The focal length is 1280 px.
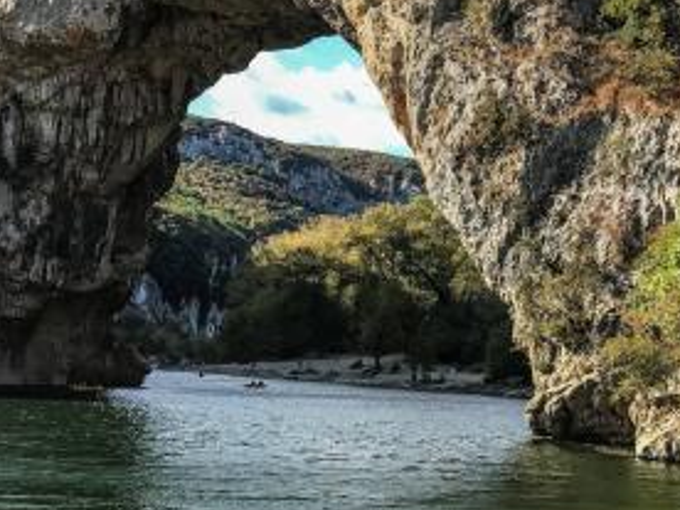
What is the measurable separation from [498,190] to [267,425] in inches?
516

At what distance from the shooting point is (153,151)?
7457 cm

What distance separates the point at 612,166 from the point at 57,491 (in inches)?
995

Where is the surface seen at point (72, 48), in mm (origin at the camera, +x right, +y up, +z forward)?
(-13899, 10782, 66558)

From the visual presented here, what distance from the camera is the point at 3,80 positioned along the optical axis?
68951 millimetres

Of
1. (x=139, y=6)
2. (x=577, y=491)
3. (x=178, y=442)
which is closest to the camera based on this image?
(x=577, y=491)

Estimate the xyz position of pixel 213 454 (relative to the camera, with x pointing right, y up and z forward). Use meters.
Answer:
(-3.68, -5.80, 37.71)

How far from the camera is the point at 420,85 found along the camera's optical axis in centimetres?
5249

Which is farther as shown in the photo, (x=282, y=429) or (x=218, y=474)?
(x=282, y=429)

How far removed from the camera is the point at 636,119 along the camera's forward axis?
4565 centimetres

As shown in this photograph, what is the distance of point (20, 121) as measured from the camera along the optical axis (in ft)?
229

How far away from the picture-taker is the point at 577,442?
1856 inches

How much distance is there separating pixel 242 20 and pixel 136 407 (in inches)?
841

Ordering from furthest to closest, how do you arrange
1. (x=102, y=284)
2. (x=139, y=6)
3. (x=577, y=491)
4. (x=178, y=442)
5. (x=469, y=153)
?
(x=102, y=284) > (x=139, y=6) > (x=469, y=153) > (x=178, y=442) > (x=577, y=491)

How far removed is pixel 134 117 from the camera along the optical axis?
234ft

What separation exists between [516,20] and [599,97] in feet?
17.6

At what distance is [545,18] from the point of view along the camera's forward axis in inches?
1949

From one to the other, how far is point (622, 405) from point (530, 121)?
1119cm

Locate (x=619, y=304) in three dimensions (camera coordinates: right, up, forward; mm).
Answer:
(9653, -1697, 43930)

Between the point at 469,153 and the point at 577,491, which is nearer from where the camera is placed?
the point at 577,491

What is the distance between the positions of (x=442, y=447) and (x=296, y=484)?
13759 mm

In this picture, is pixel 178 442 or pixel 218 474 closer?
pixel 218 474

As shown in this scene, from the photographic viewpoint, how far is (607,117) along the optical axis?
46606 mm
